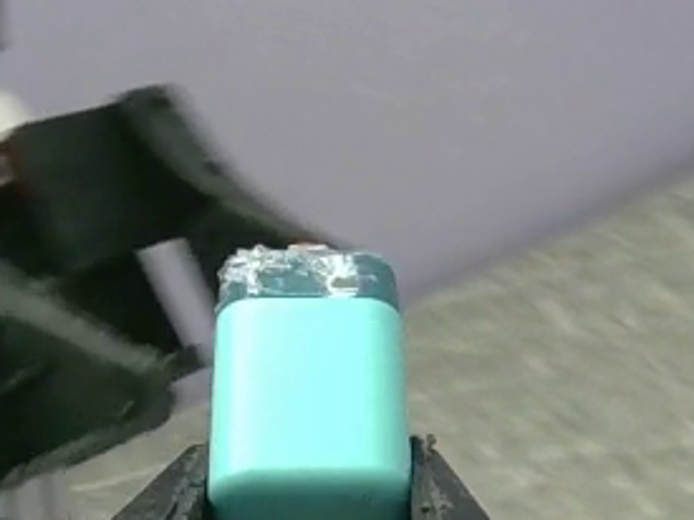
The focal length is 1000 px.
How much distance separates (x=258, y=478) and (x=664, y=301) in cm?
67.4

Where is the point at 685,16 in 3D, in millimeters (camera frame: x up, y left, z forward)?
(213, -298, 891)

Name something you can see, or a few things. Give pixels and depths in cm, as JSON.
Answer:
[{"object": "plug", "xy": [309, 470], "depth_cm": 12.0}]

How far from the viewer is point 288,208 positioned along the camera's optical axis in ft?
2.73

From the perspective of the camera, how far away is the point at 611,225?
0.86m

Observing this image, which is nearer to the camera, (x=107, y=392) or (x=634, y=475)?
(x=107, y=392)

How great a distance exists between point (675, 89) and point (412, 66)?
0.864 ft

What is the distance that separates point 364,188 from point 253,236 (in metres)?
0.55

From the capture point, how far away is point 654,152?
93.6 cm

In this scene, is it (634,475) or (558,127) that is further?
(558,127)

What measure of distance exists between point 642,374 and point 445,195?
0.866 feet

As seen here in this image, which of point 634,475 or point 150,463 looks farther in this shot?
point 150,463

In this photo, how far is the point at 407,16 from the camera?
805mm

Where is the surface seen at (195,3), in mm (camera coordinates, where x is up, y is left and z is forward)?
(187, 111, 746)

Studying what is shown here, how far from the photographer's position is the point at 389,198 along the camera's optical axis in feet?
2.82

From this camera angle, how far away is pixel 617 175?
0.93m

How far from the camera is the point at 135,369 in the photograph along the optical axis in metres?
0.23

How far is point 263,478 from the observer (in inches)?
4.83
